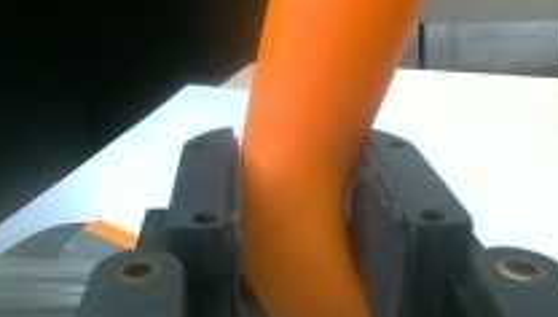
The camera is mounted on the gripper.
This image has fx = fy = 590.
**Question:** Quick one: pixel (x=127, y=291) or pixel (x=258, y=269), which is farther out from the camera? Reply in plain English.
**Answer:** I'd go with pixel (x=258, y=269).

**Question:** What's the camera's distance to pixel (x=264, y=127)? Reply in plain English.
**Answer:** About 86 mm.

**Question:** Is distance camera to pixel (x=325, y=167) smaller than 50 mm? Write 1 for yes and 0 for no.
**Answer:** 0

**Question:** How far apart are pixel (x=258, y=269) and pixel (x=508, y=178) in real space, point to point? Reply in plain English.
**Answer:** Straight line: 299 mm.

